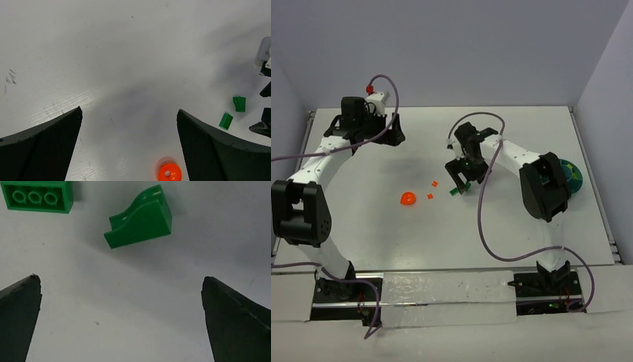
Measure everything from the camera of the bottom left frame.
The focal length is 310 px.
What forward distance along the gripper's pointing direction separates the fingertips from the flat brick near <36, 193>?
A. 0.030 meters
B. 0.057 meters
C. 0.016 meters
A. 0.030 meters
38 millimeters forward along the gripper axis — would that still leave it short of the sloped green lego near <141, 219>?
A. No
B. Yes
A. No
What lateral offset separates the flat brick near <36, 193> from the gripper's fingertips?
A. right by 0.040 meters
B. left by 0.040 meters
B. left by 0.040 meters
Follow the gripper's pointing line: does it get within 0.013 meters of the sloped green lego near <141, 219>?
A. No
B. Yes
A. No
